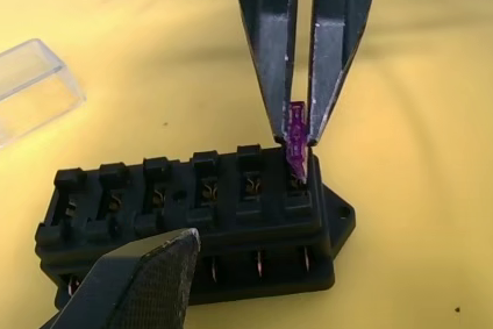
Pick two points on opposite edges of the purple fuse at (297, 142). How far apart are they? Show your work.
True size ≈ 2.3 cm
Opposite edges: (297, 101), (297, 178)
Size in pixels = 178 - 101 = 77 px
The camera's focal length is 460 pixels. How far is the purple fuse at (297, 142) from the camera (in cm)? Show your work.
Depth = focal length * true size / size in pixels = 460 * 2.3 / 77 = 13.7 cm
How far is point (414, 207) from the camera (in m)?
0.163
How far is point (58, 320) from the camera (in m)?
0.063
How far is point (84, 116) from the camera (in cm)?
21.4
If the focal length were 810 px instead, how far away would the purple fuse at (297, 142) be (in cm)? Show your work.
Depth = focal length * true size / size in pixels = 810 * 2.3 / 77 = 24.2 cm
